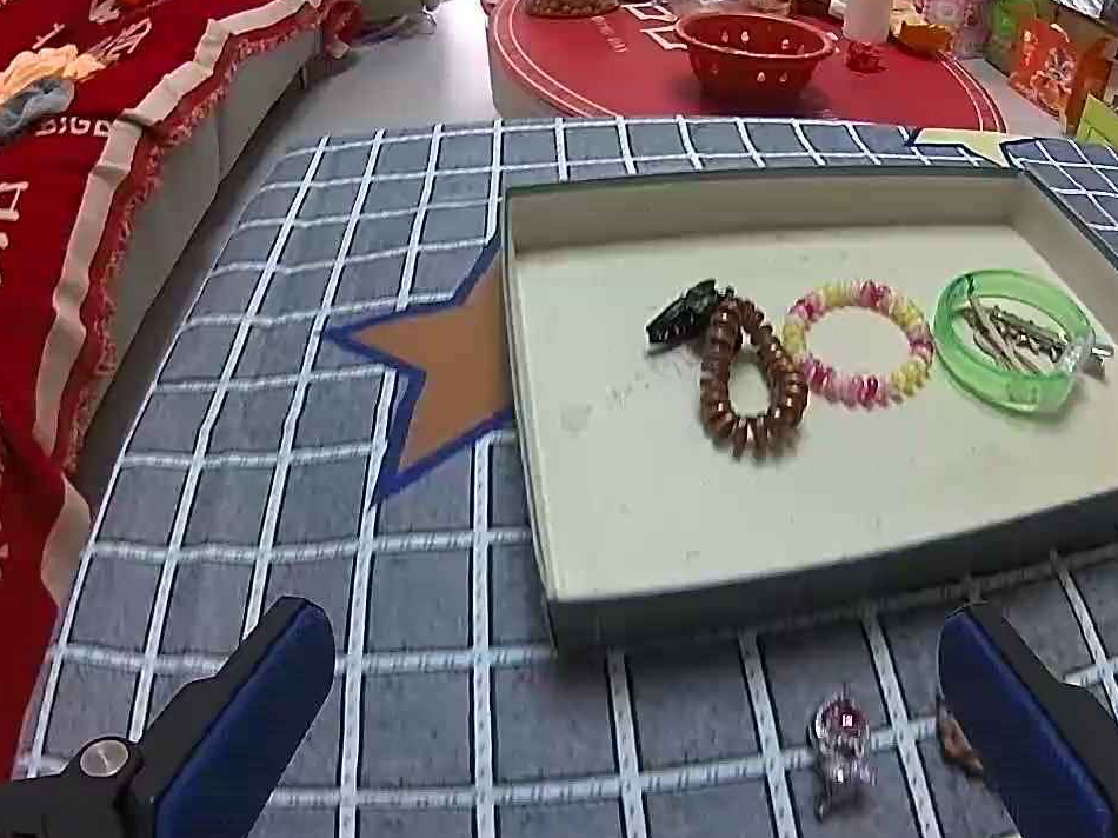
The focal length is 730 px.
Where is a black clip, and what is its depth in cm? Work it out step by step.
Pixel: (685, 312)
Endpoints: (651, 352), (723, 286)
Span in the image = √((723 - 651)² + (352 - 286)²) = 98 px
Physical span ≈ 3.9 cm
Distance = focal length · physical span / span in the image = 730 · 3.9 / 98 = 29.1 cm
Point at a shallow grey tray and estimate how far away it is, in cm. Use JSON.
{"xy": [885, 569], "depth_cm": 19.6}
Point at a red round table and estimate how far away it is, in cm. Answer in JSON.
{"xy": [601, 67], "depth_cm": 84.9}
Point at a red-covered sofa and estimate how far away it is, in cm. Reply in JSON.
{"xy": [47, 267], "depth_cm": 65.7}
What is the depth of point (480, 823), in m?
0.165
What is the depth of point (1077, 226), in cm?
32.5
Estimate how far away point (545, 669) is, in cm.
19.9
